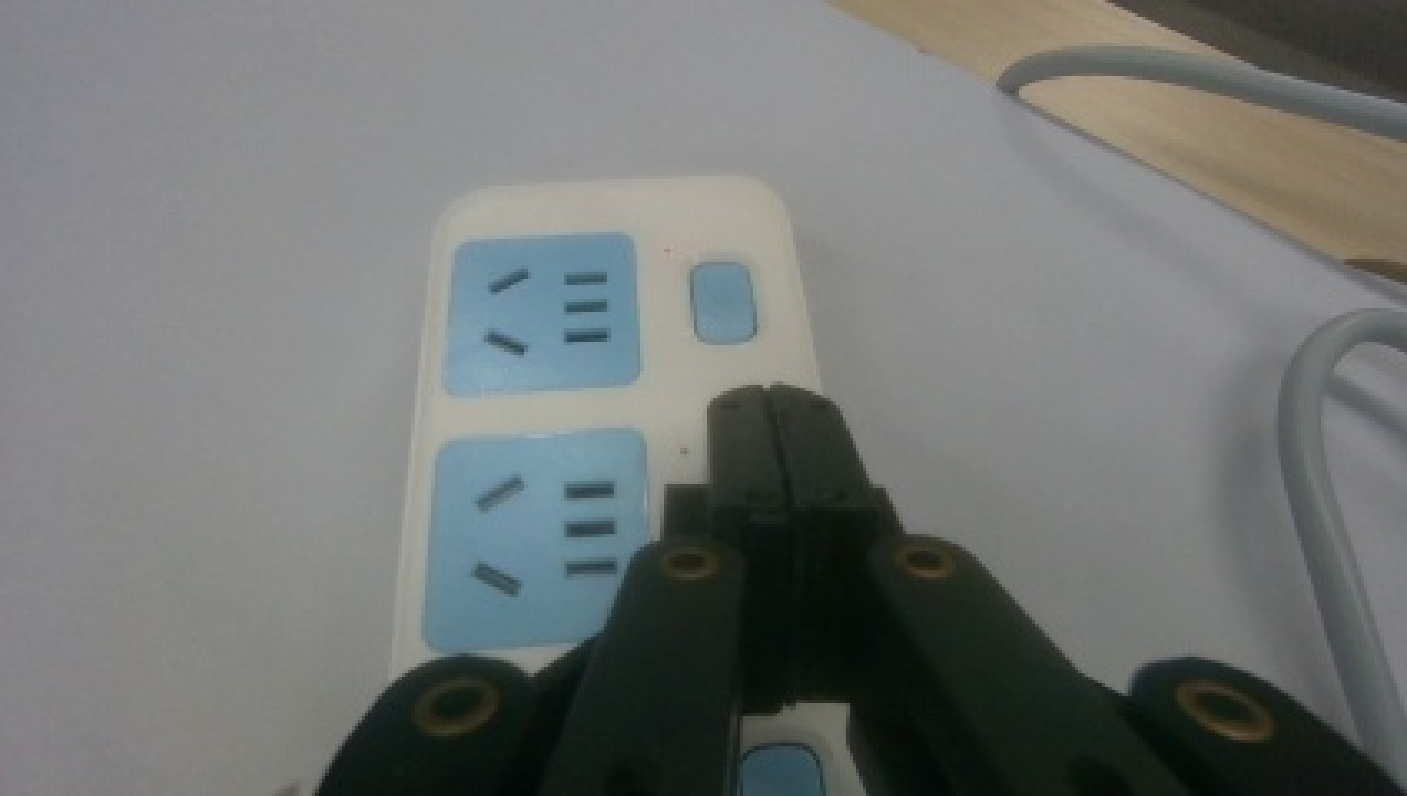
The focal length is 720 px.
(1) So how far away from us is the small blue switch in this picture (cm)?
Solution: Its depth is about 13.5 centimetres.
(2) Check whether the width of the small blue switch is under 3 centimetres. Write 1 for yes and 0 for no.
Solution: 1
